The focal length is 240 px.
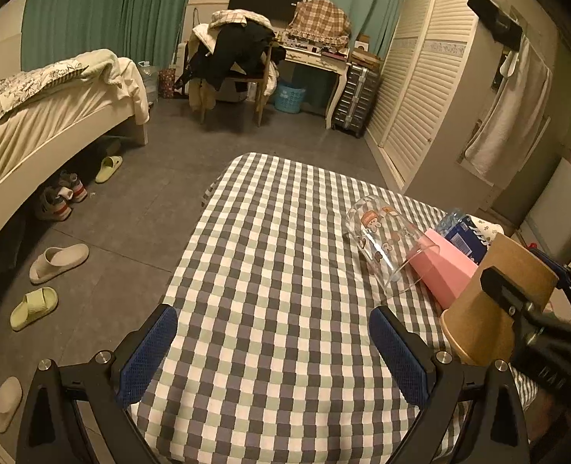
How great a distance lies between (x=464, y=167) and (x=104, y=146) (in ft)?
7.027

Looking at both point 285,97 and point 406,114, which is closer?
point 406,114

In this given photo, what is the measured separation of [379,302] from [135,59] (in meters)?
3.613

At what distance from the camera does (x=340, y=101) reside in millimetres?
1969

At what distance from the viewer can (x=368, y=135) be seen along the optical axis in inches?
83.41

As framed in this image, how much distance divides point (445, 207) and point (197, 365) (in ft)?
5.221

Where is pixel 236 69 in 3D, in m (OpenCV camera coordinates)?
(-0.304, -1.061, 1.270)

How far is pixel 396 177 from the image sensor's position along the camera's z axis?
1470 mm

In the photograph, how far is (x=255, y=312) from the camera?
181mm

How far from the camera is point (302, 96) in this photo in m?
2.158

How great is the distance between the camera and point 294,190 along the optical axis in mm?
315

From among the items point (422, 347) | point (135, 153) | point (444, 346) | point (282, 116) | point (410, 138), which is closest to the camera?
point (422, 347)

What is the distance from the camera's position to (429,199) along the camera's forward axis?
1.266 metres

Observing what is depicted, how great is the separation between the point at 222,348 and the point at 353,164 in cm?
174.8

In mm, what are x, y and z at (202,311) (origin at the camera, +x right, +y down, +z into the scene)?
(-64, 62, 169)

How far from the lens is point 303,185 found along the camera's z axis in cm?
33.1

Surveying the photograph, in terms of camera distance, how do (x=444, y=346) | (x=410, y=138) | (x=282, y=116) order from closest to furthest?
(x=444, y=346) → (x=410, y=138) → (x=282, y=116)

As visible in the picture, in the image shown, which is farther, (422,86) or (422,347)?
(422,86)

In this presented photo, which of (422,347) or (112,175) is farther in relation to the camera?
(112,175)

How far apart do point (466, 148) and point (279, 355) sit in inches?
55.97

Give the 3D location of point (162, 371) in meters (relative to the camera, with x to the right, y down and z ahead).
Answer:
(-0.084, 0.096, 0.129)

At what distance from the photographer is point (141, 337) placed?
0.071 meters

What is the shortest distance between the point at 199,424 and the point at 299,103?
2551 millimetres
